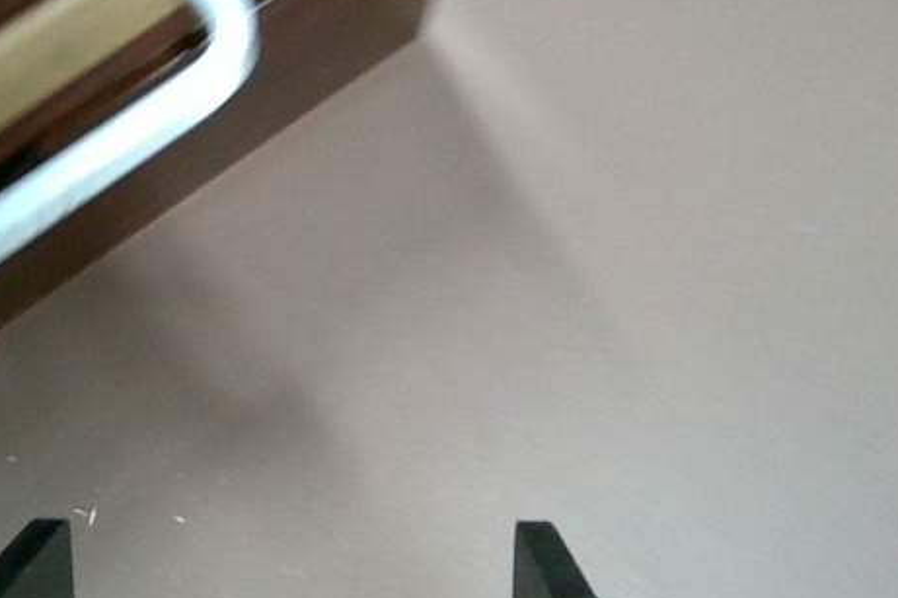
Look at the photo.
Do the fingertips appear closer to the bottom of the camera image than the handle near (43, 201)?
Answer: yes
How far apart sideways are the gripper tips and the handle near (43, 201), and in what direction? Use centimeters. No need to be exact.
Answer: left 5 centimeters
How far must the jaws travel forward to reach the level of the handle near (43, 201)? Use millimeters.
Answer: 6 millimeters
